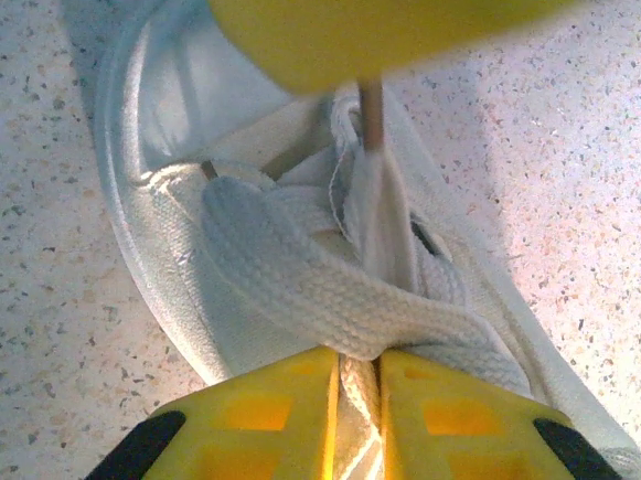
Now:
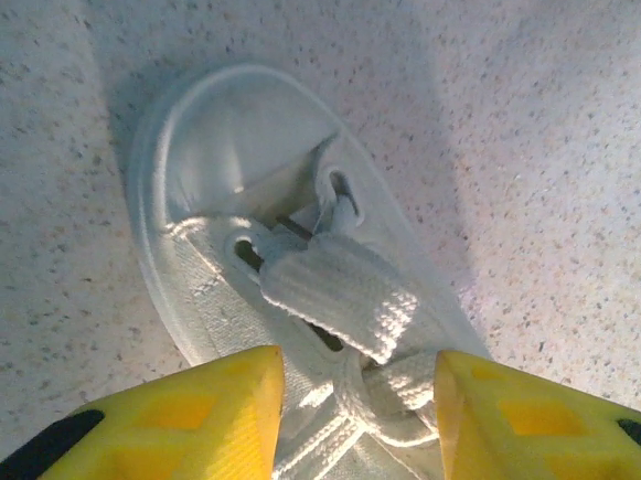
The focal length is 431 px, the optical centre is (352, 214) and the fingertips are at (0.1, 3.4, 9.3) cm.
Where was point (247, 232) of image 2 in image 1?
[246, 184]
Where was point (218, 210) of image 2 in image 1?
[208, 154]
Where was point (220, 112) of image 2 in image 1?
[200, 32]
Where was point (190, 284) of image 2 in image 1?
[173, 249]
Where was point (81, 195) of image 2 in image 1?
[39, 146]
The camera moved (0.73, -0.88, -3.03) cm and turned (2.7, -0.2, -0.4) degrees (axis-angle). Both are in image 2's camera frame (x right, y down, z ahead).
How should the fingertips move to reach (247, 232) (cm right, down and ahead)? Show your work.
In image 1: (246, 184)
Lens distortion: small
With the camera's turn undone = (246, 184) rotated by (-2.7, 0.2, 0.4) degrees = (248, 204)
Disparity in y = 204 - 232 = -28 px
Pixels from centre = 204 - 214 = -10 px
Depth = (focal length × move down - pixels from centre × move ahead) / disparity = (431 × (-0.88) - (-10) × (-3.03)) / (-28) = (-379.28 - 30.3) / (-28) = -409.58 / (-28) = 14.6 cm
Right of the camera = (x - centre x) × depth / focal length = (247 - 352) × 14.6 / 431 = -3.6 cm
Down from the camera = (y - centre y) × depth / focal length = (232 - 214) × 14.6 / 431 = 0.6 cm
From the fingertips = (right, down, depth) - fingertips = (-3.6, 0.6, 14.6) - (0.1, 3.4, 9.3) = (-3.7, -2.8, 5.3) cm
Between the fingers? no
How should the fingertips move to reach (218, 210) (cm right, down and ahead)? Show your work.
In image 1: (208, 154)
Lens distortion: small
With the camera's turn undone = (208, 154) rotated by (-2.7, 0.2, 0.4) degrees = (211, 174)
Disparity in y = 174 - 210 = -36 px
Pixels from centre = 174 - 214 = -40 px
Depth = (focal length × move down - pixels from centre × move ahead) / disparity = (431 × (-0.88) - (-40) × (-3.03)) / (-36) = (-379.28 - 121.2) / (-36) = -500.48 / (-36) = 13.9 cm
Right of the camera = (x - centre x) × depth / focal length = (218 - 352) × 13.9 / 431 = -4.3 cm
Down from the camera = (y - centre y) × depth / focal length = (210 - 214) × 13.9 / 431 = -0.1 cm
From the fingertips = (right, down, depth) - fingertips = (-4.3, -0.1, 13.9) - (0.1, 3.4, 9.3) = (-4.4, -3.5, 4.6) cm
Between the fingers? no
